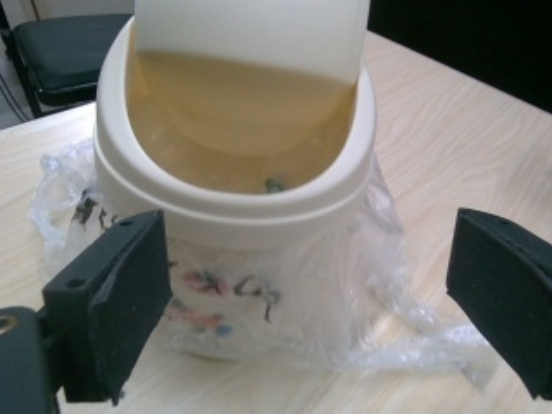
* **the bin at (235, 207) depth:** 13.7 centimetres
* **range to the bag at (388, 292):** 27.9 centimetres
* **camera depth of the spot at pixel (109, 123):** 14.4 centimetres
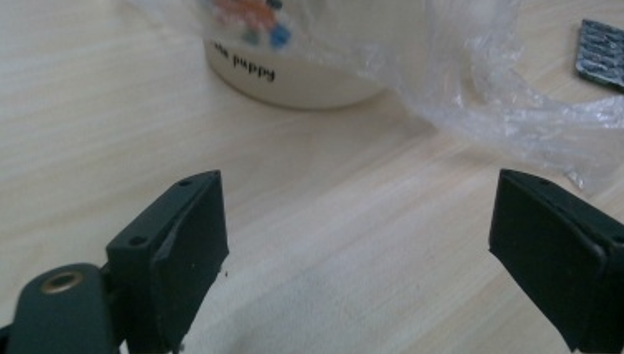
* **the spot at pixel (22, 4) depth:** 24.0 centimetres
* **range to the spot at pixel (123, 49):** 22.2 centimetres
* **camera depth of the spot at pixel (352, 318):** 14.2 centimetres
